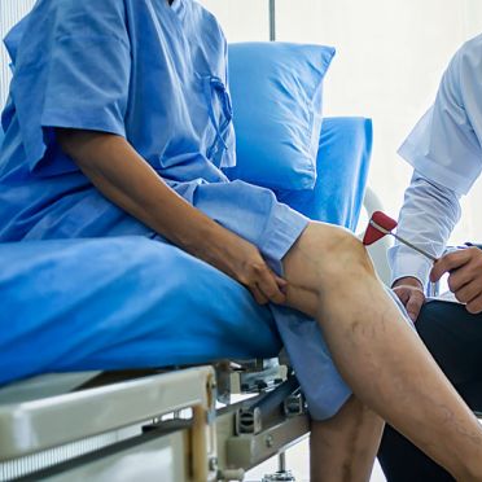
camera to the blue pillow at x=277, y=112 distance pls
About 132.2 in from the camera.
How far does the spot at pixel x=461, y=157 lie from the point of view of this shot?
126.0 in.
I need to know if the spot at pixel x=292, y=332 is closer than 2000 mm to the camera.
No
